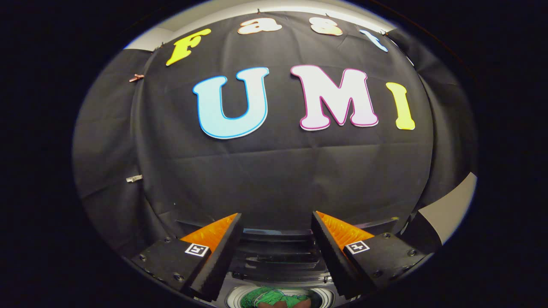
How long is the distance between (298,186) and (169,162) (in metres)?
0.59

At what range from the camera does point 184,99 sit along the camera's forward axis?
461mm

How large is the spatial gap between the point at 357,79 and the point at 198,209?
99.0 cm

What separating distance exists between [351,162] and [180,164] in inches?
28.16

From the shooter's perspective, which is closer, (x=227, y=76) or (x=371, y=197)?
(x=227, y=76)

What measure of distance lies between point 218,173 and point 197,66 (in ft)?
1.97

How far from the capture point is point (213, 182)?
1.706ft

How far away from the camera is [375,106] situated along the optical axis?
448 millimetres

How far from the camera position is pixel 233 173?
51.2cm

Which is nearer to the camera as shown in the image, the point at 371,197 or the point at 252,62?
the point at 252,62

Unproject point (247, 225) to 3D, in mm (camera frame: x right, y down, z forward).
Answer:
(-135, 336, 554)

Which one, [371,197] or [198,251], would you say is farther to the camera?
[371,197]

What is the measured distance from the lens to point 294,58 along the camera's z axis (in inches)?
16.73

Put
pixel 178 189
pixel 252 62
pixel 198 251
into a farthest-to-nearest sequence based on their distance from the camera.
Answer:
pixel 178 189
pixel 252 62
pixel 198 251

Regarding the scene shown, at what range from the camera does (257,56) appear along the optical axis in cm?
42.6

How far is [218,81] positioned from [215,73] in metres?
0.06

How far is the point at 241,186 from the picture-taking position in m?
0.52

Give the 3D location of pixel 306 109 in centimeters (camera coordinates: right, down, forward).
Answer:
(10.2, -20.8, 46.6)

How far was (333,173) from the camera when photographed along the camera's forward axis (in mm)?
506

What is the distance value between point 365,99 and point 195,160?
2.492 ft

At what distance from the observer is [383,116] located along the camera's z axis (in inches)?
17.83

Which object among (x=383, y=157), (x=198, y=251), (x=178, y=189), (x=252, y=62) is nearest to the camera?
(x=198, y=251)

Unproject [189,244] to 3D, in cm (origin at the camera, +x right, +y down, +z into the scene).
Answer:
(-6.0, 6.7, 6.3)
